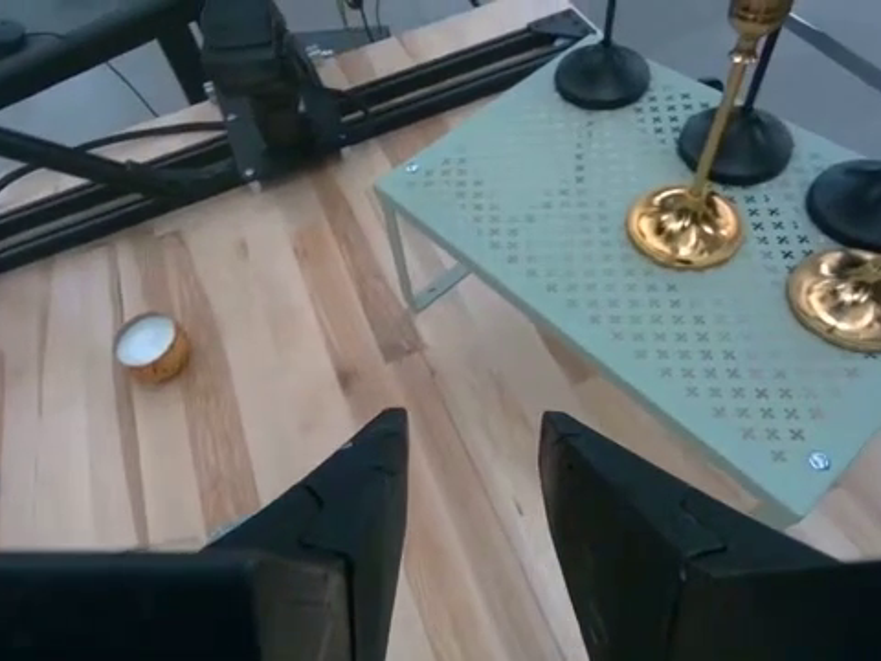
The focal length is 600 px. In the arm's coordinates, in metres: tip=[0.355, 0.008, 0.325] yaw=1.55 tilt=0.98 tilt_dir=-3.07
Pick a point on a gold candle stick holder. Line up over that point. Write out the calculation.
Gold candle stick holder: at (861, 303)
Spot straight below the gripper: (507, 658)
Gap right in the picture ~ 0.198 m
Gap up in the picture ~ 0.140 m
Picture right, in the arm's axes = (cos(yaw), sin(yaw)) = (cos(1.55), sin(1.55)) = (0.021, 1.000)
Picture up, in the arm's axes = (-sin(yaw), cos(yaw)) = (-1.000, 0.021)
Move = gap right * picture right + gap up * picture up = 0.198 * (0.021, 1.000) + 0.140 * (-1.000, 0.021) = (-0.136, 0.201) m
Target = tip + move = (0.355, 0.008) + (-0.136, 0.201) = (0.219, 0.209) m
Distance to move = sqrt((-0.136)**2 + 0.201**2) = 0.243 m
Lined up already (within 0.02 m)? 0.243 >= 0.02, so no
